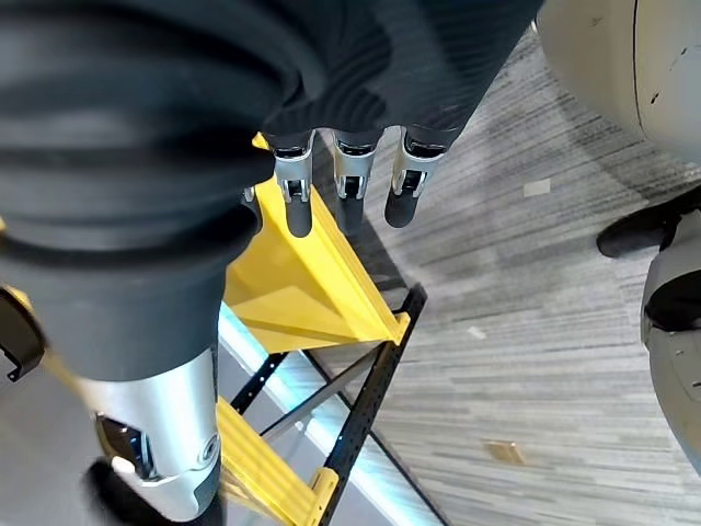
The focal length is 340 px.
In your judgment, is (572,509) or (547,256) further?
(572,509)

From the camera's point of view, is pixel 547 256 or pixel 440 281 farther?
pixel 440 281

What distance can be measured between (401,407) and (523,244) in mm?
701

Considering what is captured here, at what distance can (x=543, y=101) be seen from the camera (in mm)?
498

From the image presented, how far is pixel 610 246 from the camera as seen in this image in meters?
0.557

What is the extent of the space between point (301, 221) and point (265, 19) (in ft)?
0.464

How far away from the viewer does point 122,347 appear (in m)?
0.062

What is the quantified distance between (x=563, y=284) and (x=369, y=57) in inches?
28.22

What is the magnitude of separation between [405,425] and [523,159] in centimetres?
94.1

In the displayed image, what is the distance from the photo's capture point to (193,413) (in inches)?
3.15

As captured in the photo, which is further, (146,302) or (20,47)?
(146,302)

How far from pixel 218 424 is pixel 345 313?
0.349 metres

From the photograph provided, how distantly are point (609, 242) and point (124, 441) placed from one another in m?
0.689

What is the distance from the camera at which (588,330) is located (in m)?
0.676

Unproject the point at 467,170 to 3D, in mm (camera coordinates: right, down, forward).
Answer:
(232, -190, 601)

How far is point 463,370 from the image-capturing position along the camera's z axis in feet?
2.951

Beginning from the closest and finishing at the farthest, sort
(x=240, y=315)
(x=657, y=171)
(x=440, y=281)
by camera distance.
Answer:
(x=657, y=171) < (x=440, y=281) < (x=240, y=315)

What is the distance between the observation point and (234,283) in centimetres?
83.0

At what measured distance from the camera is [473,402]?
37.53 inches

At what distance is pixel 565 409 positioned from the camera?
0.820 m

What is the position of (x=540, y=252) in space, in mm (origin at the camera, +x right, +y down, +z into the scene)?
(374, -50, 629)

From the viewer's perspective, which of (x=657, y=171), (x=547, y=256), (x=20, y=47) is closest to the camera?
(x=20, y=47)

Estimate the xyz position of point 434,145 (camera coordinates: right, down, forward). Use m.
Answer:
(0.035, -0.046, 0.120)
